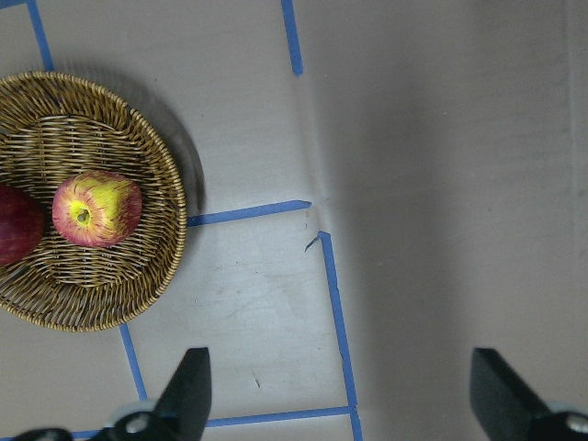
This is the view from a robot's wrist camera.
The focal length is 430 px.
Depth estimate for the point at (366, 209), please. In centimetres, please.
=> 41.9 centimetres
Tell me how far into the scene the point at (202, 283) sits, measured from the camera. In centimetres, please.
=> 45.1 centimetres
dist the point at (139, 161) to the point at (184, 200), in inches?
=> 2.8 inches
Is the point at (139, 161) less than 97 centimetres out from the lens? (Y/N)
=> Y
